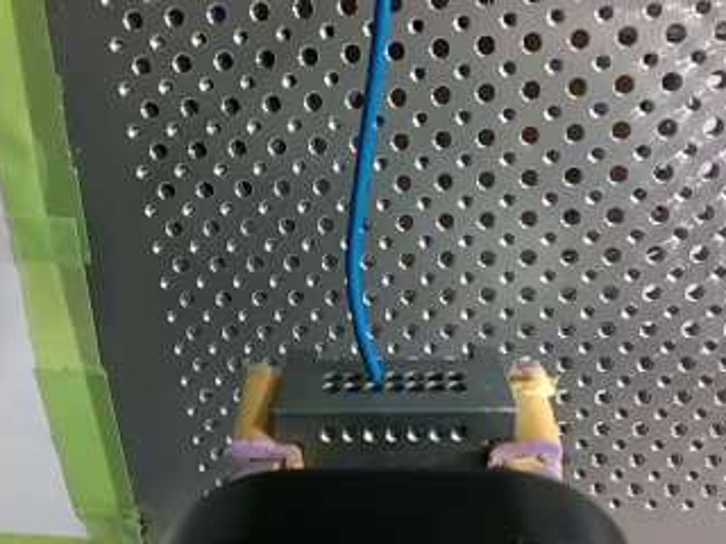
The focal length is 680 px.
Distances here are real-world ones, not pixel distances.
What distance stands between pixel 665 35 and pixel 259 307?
0.226 metres

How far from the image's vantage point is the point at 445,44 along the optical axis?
29.2cm

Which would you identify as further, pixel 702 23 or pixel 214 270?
pixel 214 270

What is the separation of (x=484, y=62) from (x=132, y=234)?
0.190 metres

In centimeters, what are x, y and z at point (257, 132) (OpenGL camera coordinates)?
(-4.8, 6.4, -31.8)

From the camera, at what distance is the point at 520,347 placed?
350 mm

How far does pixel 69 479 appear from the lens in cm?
41.4

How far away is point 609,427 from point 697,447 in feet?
0.159

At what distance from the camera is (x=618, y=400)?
0.353m

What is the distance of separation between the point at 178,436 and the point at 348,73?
23.1 cm

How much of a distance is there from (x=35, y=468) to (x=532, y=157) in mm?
340

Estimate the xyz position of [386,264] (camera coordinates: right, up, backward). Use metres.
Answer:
(0.012, 0.004, -0.343)

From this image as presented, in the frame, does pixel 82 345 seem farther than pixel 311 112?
Yes

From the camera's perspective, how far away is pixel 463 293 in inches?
13.54

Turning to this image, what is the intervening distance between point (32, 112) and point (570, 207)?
257 mm

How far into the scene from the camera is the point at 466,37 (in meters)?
0.285

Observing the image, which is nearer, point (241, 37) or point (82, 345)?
point (241, 37)

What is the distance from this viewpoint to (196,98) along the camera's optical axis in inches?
12.43

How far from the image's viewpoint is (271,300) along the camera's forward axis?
0.358m

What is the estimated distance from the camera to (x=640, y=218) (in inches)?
12.27

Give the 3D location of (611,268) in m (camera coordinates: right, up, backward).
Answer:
(0.120, 0.002, -0.327)
